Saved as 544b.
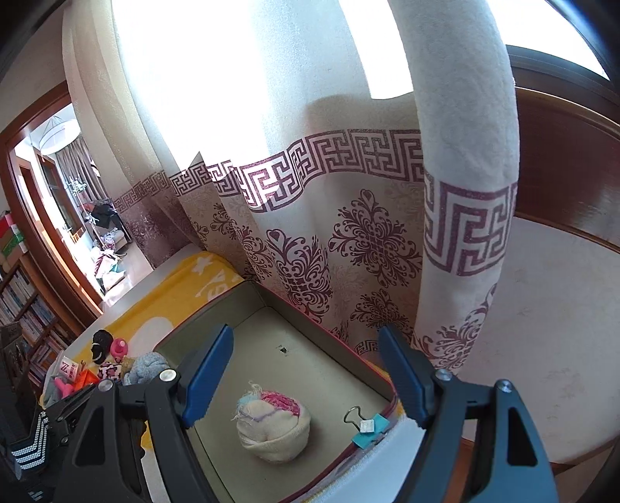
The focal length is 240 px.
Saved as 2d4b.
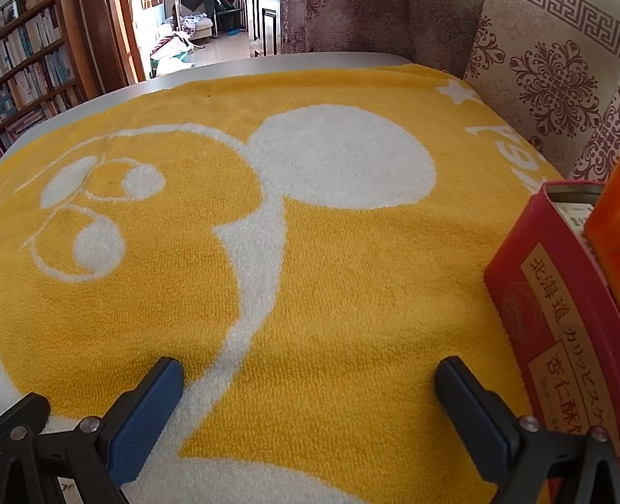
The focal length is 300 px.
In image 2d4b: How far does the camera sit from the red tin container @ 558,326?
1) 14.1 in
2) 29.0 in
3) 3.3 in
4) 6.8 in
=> 3) 3.3 in
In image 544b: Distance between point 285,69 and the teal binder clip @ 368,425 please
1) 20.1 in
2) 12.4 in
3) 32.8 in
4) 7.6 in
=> 2) 12.4 in
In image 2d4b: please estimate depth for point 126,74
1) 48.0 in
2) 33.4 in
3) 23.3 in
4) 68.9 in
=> 1) 48.0 in
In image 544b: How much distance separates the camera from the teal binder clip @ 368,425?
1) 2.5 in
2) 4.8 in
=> 2) 4.8 in
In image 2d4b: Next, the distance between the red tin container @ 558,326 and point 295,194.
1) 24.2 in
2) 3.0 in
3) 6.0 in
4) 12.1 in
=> 3) 6.0 in
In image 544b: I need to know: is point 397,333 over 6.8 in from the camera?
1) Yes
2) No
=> 2) No
